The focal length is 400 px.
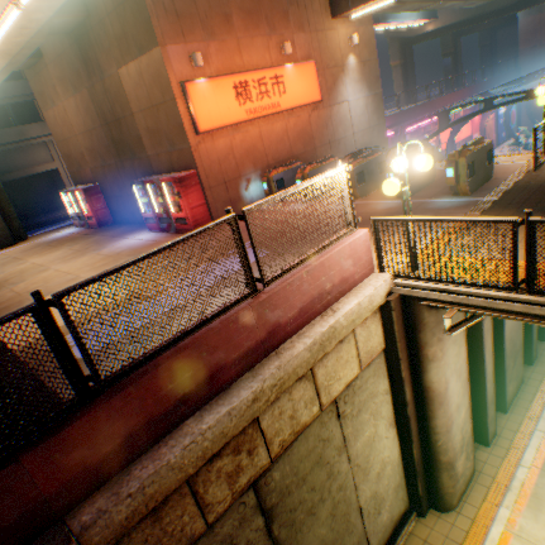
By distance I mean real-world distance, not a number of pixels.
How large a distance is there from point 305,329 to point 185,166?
1002 centimetres

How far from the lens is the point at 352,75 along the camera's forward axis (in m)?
19.2

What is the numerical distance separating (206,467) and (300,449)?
6.16 ft

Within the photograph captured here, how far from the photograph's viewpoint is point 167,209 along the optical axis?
49.0ft

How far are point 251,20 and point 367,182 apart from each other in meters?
7.42

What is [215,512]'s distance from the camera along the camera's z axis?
17.3ft

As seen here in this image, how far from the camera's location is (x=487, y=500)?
30.7 feet

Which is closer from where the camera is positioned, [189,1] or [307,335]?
[307,335]

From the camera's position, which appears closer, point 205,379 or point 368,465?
point 205,379

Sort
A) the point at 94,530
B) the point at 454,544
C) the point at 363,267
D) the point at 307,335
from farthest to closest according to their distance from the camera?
the point at 454,544 → the point at 363,267 → the point at 307,335 → the point at 94,530

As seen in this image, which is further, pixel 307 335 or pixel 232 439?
pixel 307 335

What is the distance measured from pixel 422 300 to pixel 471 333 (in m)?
3.19

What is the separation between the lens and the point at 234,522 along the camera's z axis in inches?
220

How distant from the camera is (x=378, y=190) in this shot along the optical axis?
1380 cm

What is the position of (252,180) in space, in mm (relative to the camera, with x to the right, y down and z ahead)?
(-749, -3523, 15699)

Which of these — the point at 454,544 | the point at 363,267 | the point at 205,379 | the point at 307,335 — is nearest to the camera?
the point at 205,379

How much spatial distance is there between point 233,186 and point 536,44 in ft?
159

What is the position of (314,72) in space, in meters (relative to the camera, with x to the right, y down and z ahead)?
(1.78, -8.36, 17.18)

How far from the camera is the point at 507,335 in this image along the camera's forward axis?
35.6 ft

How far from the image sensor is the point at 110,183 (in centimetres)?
1940

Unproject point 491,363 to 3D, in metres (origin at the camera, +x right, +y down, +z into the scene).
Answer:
(5.58, 2.33, 10.07)

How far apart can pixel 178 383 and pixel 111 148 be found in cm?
1556

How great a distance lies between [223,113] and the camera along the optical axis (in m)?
14.3
